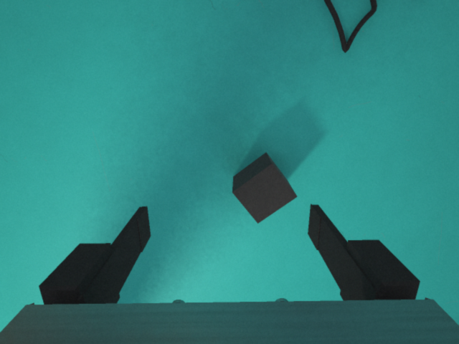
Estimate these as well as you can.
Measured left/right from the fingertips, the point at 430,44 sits 8 inches right.
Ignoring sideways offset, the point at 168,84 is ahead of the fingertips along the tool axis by 6 inches.
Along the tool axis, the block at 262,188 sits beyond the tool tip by 4 inches.
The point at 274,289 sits 9 inches from the gripper's fingertips.
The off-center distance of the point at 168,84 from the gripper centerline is 3 inches left.
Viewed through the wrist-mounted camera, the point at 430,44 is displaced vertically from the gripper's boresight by 5 inches up.
